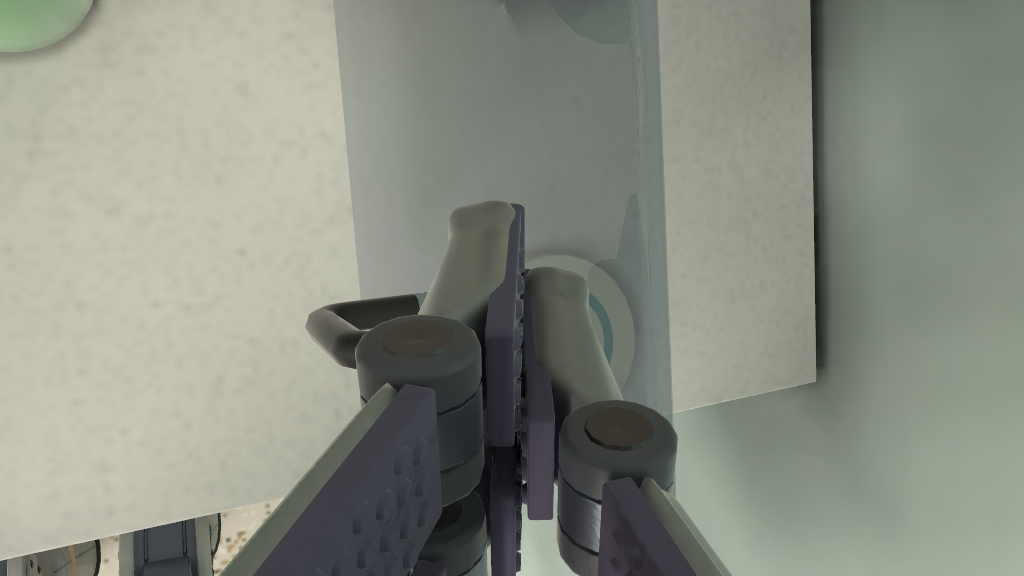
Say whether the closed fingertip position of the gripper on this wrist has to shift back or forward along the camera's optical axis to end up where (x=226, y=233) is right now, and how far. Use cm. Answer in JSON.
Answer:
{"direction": "forward", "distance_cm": 19.4}

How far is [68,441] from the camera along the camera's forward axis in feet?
1.015

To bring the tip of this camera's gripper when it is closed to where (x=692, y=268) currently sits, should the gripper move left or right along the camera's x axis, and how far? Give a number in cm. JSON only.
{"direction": "right", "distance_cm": 10.0}

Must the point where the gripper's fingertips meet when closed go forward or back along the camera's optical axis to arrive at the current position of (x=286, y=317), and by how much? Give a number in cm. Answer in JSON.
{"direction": "forward", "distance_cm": 20.7}

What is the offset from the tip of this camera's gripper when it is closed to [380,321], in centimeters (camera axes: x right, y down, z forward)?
(-4.3, -0.1, 10.8)

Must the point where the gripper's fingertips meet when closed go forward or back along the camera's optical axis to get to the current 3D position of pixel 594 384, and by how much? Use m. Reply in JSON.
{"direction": "back", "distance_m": 0.026}

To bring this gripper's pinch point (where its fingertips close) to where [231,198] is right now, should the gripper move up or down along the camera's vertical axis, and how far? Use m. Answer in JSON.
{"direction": "up", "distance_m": 0.050}

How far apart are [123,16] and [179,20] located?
0.067 feet

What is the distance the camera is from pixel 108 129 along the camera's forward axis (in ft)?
0.999

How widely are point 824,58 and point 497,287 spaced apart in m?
0.419

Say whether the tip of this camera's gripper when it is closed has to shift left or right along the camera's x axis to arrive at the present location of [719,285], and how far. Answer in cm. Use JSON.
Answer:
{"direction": "right", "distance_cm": 11.8}

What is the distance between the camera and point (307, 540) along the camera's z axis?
0.204 feet

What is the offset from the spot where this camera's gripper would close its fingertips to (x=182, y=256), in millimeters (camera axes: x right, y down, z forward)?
(-141, -24, 188)

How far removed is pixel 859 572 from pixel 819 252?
0.202 meters

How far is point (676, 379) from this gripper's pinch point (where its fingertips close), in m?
0.314

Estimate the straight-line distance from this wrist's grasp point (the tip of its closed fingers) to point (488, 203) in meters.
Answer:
0.026

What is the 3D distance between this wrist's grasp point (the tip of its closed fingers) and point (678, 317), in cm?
30.8

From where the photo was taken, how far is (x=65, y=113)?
0.298 metres

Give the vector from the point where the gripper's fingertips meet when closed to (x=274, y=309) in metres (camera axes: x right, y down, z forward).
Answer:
(-0.107, -0.002, 0.205)

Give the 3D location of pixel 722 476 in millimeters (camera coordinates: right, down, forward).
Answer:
(164, 147, 591)
